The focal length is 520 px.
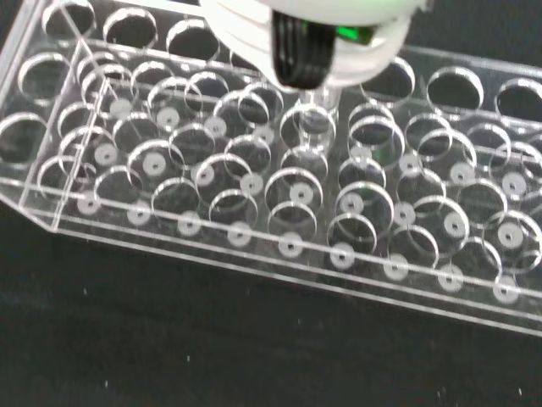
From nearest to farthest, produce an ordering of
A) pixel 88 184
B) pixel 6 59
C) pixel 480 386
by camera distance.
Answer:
pixel 6 59 < pixel 480 386 < pixel 88 184

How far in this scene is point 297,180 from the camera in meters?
0.245

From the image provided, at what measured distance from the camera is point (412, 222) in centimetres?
24.0

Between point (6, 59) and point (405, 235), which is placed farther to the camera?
point (405, 235)

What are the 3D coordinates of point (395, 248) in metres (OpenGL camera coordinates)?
(0.056, -0.020, -0.236)

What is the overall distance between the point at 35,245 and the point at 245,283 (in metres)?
0.098

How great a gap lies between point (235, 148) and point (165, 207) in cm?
4.3

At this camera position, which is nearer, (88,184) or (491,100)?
(491,100)

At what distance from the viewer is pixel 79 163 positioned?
244mm

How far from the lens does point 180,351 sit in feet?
0.737

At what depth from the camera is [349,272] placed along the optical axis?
0.234 metres

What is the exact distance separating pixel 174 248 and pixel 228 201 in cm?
3.3

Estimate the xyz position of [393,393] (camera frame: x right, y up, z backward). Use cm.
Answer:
(5.0, -8.0, -21.9)

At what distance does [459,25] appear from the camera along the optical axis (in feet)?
0.908

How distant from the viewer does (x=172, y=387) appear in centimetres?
22.0

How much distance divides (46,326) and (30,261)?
0.031 metres

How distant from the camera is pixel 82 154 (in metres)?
0.246

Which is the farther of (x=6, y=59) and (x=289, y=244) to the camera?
(x=289, y=244)

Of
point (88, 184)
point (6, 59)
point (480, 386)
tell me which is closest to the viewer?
point (6, 59)

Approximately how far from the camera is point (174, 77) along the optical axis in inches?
9.99

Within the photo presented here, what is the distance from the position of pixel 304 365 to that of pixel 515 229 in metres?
0.114

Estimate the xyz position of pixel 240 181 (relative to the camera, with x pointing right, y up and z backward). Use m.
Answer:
(-0.016, 0.011, -0.246)

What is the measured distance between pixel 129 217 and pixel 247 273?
0.201 feet
